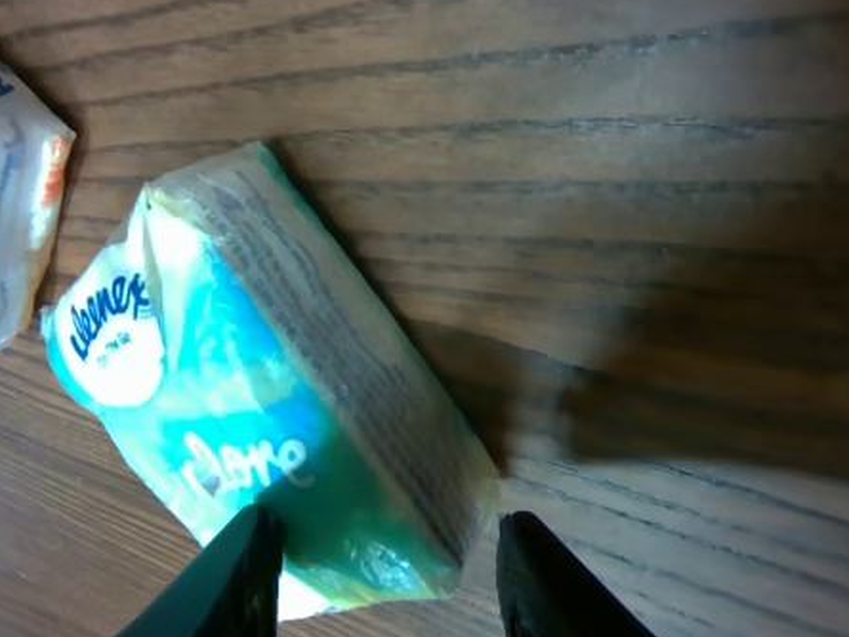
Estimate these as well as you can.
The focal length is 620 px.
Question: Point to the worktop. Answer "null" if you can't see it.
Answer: (716, 203)

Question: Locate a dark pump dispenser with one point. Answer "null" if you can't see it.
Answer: null

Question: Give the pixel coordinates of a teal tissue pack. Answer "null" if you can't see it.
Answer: (260, 382)

